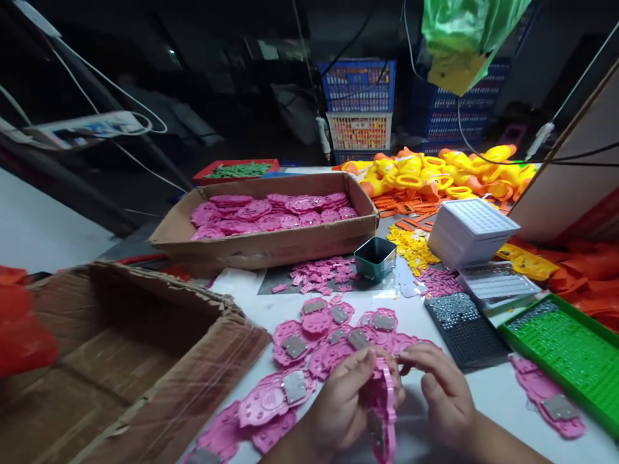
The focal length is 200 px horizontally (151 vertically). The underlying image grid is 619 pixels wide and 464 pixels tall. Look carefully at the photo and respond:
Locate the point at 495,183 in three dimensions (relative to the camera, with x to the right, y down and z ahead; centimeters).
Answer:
(61.7, -22.0, 54.0)

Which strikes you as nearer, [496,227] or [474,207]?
[496,227]

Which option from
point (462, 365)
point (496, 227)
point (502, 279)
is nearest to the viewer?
point (462, 365)

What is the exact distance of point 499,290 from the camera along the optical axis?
0.31 m

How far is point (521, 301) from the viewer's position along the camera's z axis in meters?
0.31

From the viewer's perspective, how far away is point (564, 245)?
36.2 centimetres

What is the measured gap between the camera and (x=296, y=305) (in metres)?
0.45

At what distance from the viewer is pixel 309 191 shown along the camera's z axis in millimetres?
690

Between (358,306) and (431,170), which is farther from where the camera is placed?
(431,170)

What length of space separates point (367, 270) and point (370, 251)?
5.5cm

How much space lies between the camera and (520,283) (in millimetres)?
309

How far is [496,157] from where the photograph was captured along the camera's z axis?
535 mm

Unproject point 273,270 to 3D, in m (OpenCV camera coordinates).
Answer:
(-0.080, 0.122, 0.550)

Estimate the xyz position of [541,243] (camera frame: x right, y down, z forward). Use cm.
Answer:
(61.3, 4.3, 39.4)

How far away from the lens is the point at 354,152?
1.98 metres

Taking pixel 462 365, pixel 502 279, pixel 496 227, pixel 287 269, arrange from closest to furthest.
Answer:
pixel 462 365
pixel 496 227
pixel 502 279
pixel 287 269

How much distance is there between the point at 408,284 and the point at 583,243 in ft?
1.50

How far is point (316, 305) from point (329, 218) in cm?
30.6

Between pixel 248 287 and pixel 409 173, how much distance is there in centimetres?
61.1

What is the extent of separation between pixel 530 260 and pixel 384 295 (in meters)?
0.37

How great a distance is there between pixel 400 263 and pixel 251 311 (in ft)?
1.10

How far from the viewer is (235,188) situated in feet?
2.27

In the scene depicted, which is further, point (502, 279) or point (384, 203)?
point (384, 203)
